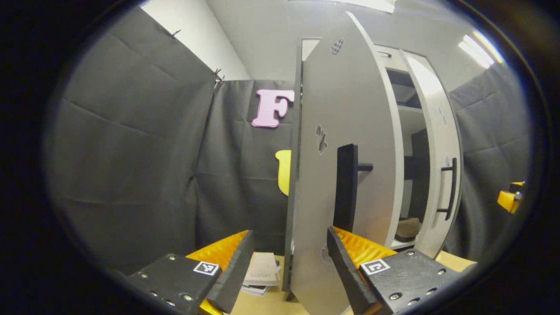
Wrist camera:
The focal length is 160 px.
**Question:** Which is more close to camera, the point at (252, 139) or the brown shoe at (407, 228)?
1) the brown shoe at (407, 228)
2) the point at (252, 139)
**Answer:** 1) the brown shoe at (407, 228)

**Question:** Which is more close to camera, the point at (209, 151) or the point at (281, 50)?
1) the point at (209, 151)
2) the point at (281, 50)
**Answer:** 1) the point at (209, 151)

**Question:** Which is more close to camera, the point at (246, 62) or the point at (235, 47)?
1) the point at (246, 62)
2) the point at (235, 47)
**Answer:** 2) the point at (235, 47)

**Question:** Depth of the point at (198, 184) from the viewer?
1) 53.4 centimeters
2) 99.2 centimeters
**Answer:** 2) 99.2 centimeters

**Question:** I want to know how far the brown shoe at (407, 228) is from the point at (235, 47).
1) 1092.0 centimeters
2) 299.0 centimeters
3) 156.5 centimeters
4) 571.4 centimeters
**Answer:** 2) 299.0 centimeters

**Question:** The point at (199, 123): more than 200 centimeters from the lens or not?
1) Yes
2) No
**Answer:** 2) No

